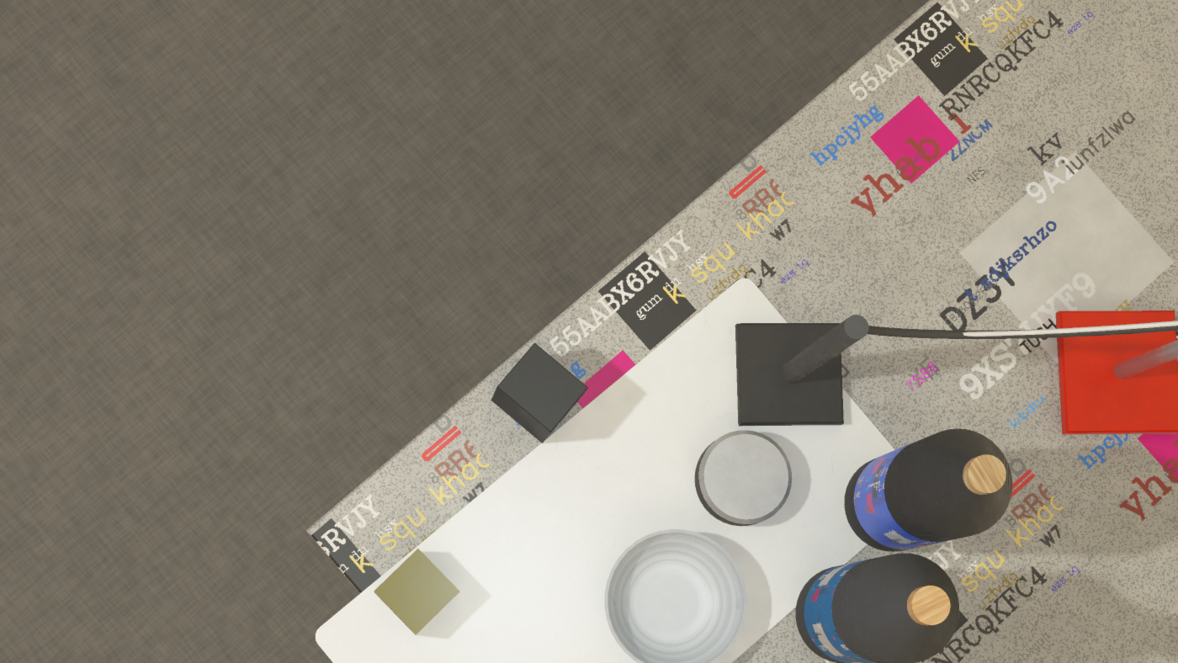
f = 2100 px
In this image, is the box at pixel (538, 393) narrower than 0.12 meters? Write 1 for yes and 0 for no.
1

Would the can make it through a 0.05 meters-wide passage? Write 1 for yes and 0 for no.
0

